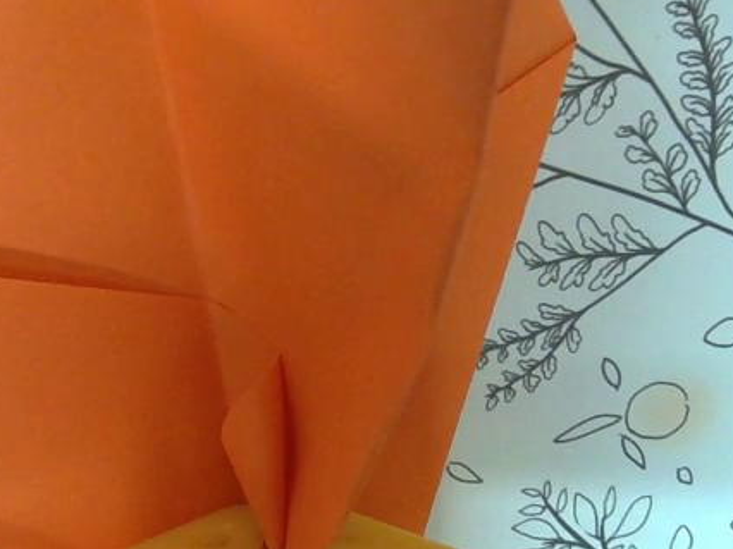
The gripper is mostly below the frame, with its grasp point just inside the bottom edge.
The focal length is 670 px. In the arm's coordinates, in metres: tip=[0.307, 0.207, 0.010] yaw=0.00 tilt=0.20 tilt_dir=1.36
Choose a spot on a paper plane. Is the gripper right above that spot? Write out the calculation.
Paper plane: pixel (229, 121)
Spot straight below the gripper: (276, 530)
Gap right in the image ≈ -0.005 m
Gap up in the image ≈ 0.055 m
Image right, in the arm's axes = (cos(yaw), sin(yaw)) = (cos(0.00), sin(0.00)) = (1.000, 0.000)
Image up, in the arm's axes = (-sin(yaw), cos(yaw)) = (0.000, 1.000)
Move = gap right · image right + gap up · image up = -0.005 · (1.000, 0.000) + 0.055 · (0.000, 1.000) = (-0.005, 0.055) m
Target = tip + move = (0.307, 0.207) + (-0.005, 0.055) = (0.302, 0.262) m
Distance to move = √((-0.005)² + 0.055²) = 0.055 m
Lined up (within 0.02 m)? 0.055 ≥ 0.02, so no
